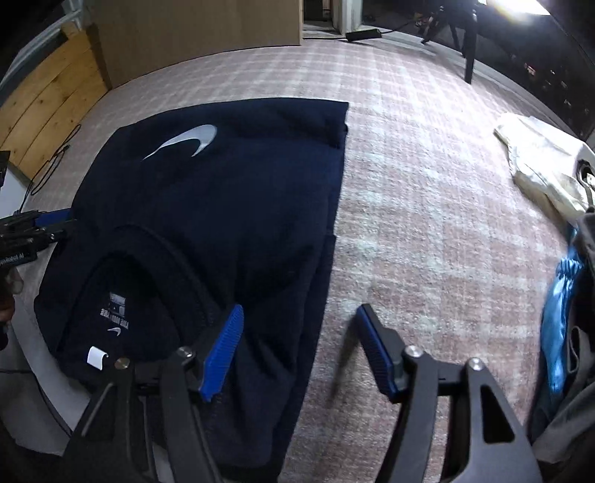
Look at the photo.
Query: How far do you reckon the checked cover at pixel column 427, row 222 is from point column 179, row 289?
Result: 18.7 centimeters
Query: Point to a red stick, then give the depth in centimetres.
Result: This photo doesn't show any red stick.
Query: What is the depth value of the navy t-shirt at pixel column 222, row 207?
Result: 15.4 centimeters
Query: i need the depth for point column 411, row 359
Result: 7.2 centimeters
